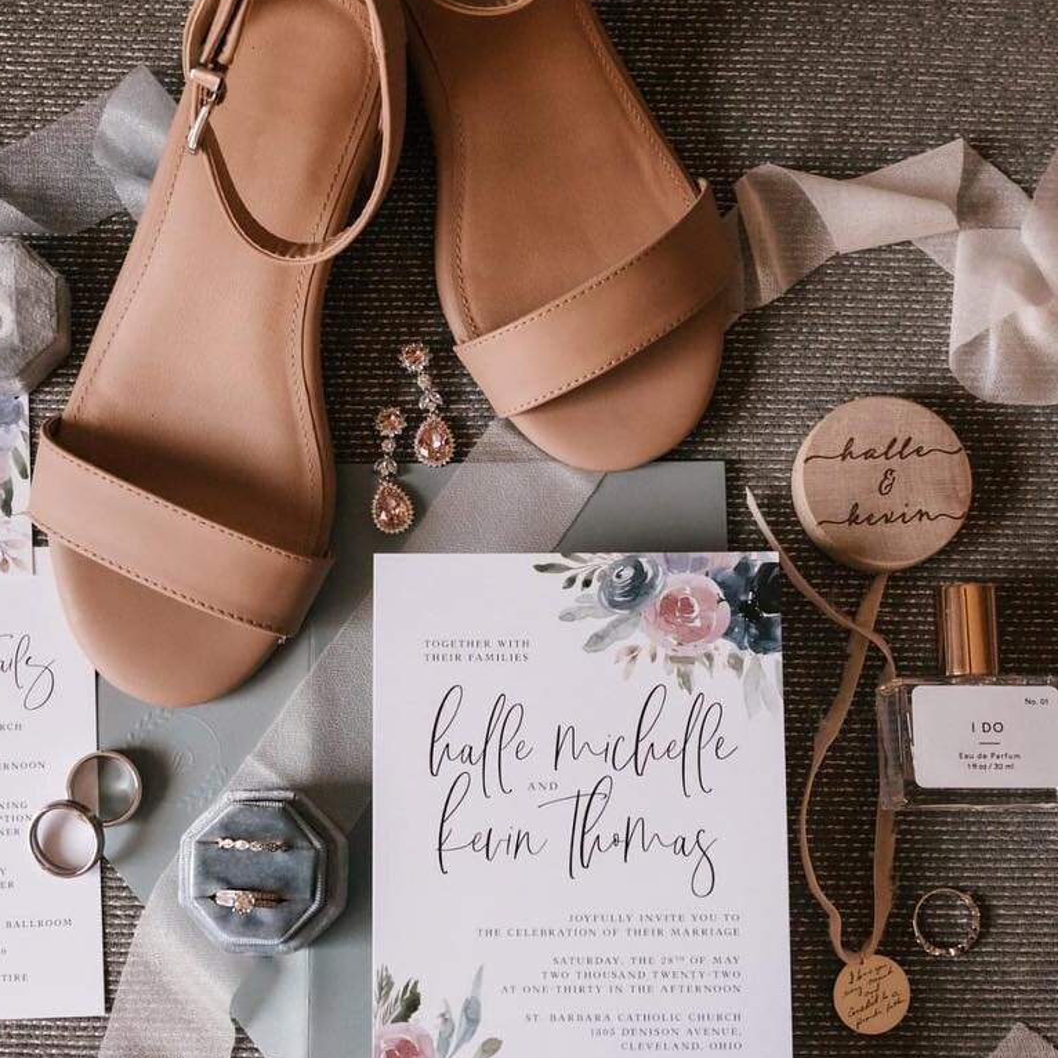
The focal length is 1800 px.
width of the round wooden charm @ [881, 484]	54 mm.
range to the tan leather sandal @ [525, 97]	545 mm.
